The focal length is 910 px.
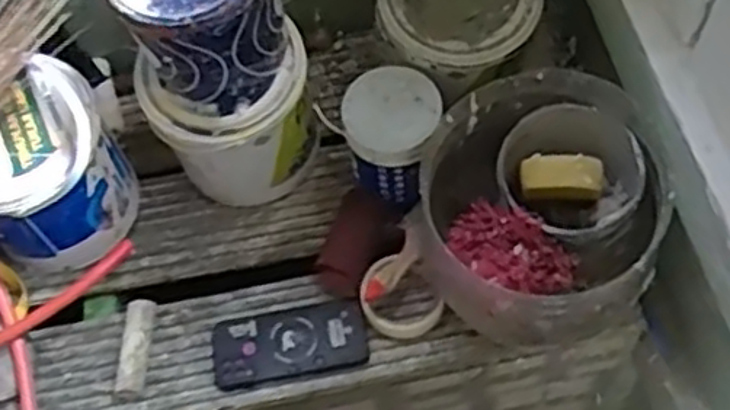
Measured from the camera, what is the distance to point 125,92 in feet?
3.748

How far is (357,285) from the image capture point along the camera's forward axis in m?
1.025

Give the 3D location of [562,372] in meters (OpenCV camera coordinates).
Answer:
(0.237, 0.200, 1.099)

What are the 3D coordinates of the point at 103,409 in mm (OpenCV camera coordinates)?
(-277, 215, 990)

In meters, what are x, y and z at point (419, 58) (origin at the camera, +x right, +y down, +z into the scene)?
(0.059, -0.158, 0.966)

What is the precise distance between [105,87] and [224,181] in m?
0.216

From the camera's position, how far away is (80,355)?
1026mm

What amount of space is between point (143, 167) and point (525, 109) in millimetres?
491

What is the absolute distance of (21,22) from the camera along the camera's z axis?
2.833 ft

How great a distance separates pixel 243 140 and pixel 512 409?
1.709 feet

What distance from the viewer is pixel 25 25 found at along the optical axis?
86.7cm

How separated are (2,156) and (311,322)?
0.365m

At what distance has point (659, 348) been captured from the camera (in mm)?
1007

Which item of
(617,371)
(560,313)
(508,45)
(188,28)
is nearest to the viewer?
(188,28)

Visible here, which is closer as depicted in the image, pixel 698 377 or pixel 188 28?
pixel 188 28

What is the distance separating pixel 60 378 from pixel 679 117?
2.296 feet

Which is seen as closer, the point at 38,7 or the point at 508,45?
the point at 38,7

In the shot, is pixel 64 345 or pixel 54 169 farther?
pixel 64 345

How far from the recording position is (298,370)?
0.987 meters

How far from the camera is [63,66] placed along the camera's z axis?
943 mm

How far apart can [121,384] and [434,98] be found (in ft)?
1.469

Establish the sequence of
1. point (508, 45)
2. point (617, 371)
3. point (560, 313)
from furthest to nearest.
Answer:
point (617, 371)
point (508, 45)
point (560, 313)

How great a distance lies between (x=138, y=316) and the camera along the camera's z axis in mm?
1002
